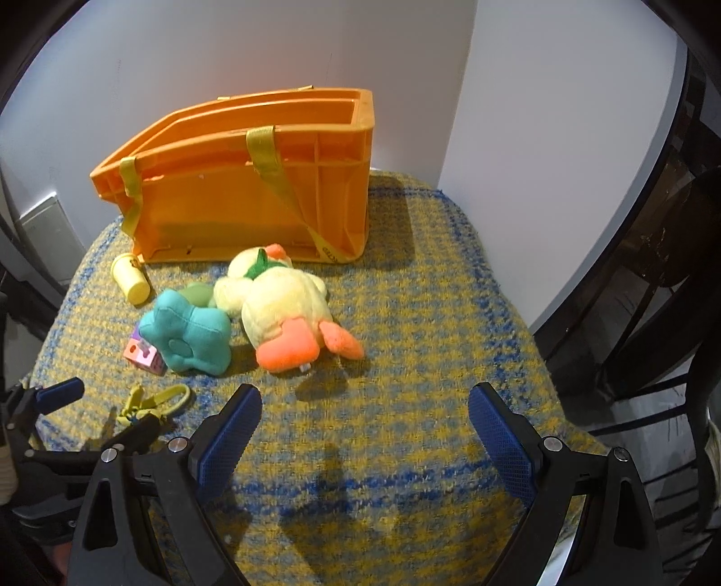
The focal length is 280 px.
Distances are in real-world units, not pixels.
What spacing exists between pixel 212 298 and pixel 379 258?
6.53 inches

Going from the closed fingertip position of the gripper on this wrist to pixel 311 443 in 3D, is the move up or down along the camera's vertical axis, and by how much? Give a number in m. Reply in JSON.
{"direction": "down", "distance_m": 0.060}

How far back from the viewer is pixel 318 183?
203 millimetres

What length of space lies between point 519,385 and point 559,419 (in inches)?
1.87

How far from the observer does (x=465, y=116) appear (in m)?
0.372

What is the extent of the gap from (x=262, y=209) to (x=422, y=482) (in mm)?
259

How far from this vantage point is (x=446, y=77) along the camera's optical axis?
1.016 ft

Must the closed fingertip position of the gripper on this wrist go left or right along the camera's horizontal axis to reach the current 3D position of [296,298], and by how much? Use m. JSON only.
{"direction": "left", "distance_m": 0.045}

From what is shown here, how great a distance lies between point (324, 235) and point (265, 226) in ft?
0.202

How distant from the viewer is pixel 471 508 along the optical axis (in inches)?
5.40

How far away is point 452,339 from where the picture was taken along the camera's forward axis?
22.5 cm

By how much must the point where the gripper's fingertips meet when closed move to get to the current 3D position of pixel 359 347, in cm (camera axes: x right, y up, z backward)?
(-0.4, 0.4, -6.4)

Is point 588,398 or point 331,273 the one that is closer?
point 331,273

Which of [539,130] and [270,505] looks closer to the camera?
[270,505]

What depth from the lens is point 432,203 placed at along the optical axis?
1.167 ft

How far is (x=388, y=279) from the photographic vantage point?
0.861ft

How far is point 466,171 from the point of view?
40.3cm

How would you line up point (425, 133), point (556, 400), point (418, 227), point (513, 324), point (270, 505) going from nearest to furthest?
point (270, 505)
point (556, 400)
point (513, 324)
point (418, 227)
point (425, 133)

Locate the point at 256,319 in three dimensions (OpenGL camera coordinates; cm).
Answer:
(-6.9, -1.1, -16.8)

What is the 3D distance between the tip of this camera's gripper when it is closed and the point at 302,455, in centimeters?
8.6

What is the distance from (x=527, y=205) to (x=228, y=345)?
31.3 cm

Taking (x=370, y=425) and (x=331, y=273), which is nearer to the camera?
(x=370, y=425)

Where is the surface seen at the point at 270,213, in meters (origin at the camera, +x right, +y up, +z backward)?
(-0.087, 0.083, -0.239)

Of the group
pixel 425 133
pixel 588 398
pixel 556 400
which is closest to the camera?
pixel 556 400

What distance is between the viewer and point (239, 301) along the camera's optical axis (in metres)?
0.179

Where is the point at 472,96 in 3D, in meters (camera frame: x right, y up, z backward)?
(0.177, 0.335, -0.332)

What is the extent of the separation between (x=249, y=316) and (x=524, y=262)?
0.261 metres
